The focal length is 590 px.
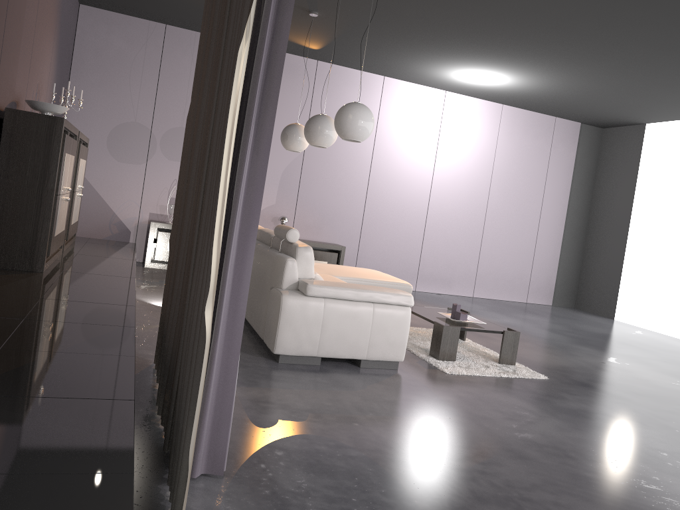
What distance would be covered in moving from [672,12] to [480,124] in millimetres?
4195

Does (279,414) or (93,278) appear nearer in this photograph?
(279,414)

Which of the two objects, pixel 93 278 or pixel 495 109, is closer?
pixel 93 278

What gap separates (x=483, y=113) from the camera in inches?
351

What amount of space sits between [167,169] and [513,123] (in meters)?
5.21

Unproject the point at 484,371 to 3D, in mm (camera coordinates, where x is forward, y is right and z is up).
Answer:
(4311, 1059, -1067)

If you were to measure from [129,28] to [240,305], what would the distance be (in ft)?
20.3

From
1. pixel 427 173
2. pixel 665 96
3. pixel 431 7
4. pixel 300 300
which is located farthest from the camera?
pixel 427 173

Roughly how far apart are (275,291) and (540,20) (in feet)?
11.5

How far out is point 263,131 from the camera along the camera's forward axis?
2.06m

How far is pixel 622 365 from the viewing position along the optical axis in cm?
542

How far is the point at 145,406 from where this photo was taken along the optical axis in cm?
271

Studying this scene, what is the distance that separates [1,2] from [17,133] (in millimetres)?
821

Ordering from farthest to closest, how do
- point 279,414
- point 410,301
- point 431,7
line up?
1. point 431,7
2. point 410,301
3. point 279,414

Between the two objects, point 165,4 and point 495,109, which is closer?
point 165,4

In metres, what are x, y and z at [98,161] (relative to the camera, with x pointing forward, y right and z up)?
(7.21, -2.96, 0.79)

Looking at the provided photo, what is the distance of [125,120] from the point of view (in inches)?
286

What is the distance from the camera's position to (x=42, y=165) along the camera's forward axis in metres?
4.00

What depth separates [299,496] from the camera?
2094 millimetres

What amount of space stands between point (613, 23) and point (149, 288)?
4.90m

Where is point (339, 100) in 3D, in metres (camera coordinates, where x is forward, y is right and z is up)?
(8.15, 0.00, 1.74)

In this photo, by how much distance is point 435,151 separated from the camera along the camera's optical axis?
8.69 m

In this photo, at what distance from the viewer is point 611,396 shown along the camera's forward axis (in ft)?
13.8
